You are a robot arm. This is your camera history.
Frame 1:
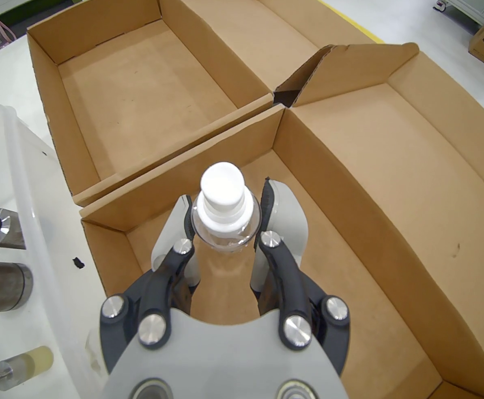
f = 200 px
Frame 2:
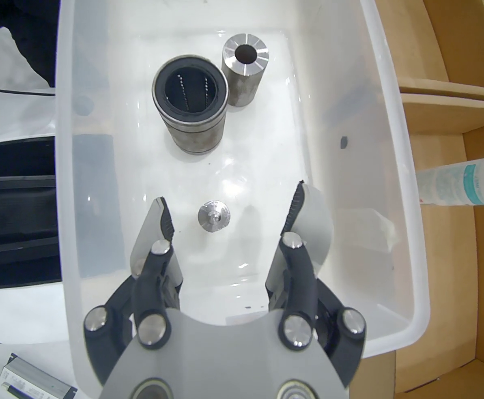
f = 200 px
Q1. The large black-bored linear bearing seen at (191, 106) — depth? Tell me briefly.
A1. Close to 166 millimetres.

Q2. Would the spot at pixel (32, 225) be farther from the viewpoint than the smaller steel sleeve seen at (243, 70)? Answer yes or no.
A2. Yes

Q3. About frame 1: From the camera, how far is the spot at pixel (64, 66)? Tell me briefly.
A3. The depth is 285 millimetres.

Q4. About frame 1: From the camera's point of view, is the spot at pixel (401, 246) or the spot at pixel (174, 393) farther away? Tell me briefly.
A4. The spot at pixel (401, 246) is farther.

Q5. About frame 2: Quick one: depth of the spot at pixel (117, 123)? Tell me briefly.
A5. About 178 millimetres from the camera.

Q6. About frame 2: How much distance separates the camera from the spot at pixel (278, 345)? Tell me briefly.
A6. The spot at pixel (278, 345) sits about 55 millimetres away.

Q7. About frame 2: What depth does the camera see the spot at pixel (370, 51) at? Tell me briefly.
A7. Close to 118 millimetres.

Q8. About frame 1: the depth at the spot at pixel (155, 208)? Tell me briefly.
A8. It's about 203 millimetres away.

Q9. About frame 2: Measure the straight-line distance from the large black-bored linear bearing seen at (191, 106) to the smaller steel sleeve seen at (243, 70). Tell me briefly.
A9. It's about 53 millimetres.

